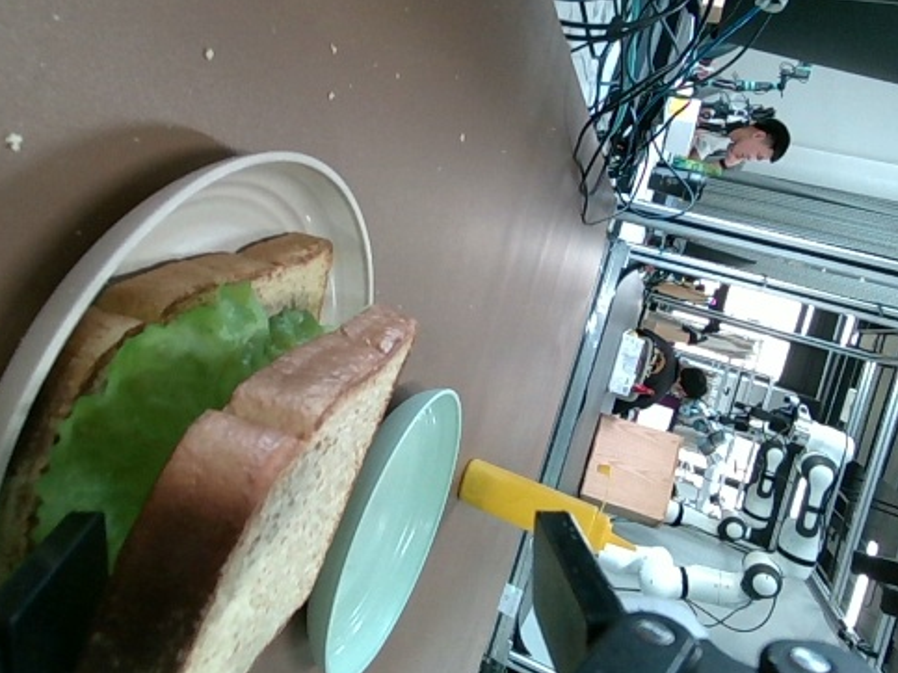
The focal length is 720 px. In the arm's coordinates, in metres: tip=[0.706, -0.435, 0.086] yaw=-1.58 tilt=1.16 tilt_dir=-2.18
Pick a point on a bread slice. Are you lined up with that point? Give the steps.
Bread slice: pixel (224, 553)
Going straight down, the gripper lands at: (133, 436)
Offset right in the image ≈ -0.026 m (as if seen from straight overhead; perspective puts the point's pixel right of the landing spot)
Offset up in the image ≈ 0.022 m (as if seen from straight overhead; perspective puts the point's pixel below the landing spot)
Image right, in the arm's axes = (cos(yaw), sin(yaw)) = (cos(-1.58), sin(-1.58)) = (-0.009, -1.000)
Image up, in the arm's axes = (-sin(yaw), cos(yaw)) = (1.000, -0.009)
Move = offset right · image right + offset up · image up = -0.026 · (-0.009, -1.000) + 0.022 · (1.000, -0.009) = (0.022, 0.026) m
Target = tip + move = (0.706, -0.435) + (0.022, 0.026) = (0.728, -0.409) m
Length of the move = √(0.022² + 0.026²) = 0.034 m
Lined up (within 0.02 m)? 0.034 ≥ 0.02, so no
